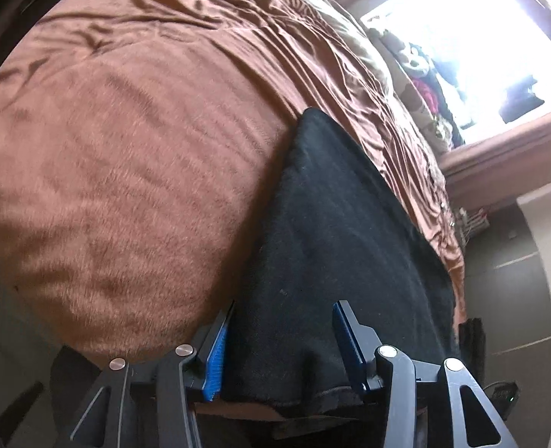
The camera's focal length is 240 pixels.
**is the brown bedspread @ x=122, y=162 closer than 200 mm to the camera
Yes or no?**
Yes

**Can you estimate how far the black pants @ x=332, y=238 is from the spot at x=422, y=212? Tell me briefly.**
Looks like 550 mm.

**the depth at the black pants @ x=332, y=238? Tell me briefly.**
182 mm, roughly.

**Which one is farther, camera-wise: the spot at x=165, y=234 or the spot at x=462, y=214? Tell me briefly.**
The farther one is the spot at x=462, y=214.

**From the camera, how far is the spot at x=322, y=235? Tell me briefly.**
173 mm or so.

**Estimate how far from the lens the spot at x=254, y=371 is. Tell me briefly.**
It's roughly 84 mm from the lens.

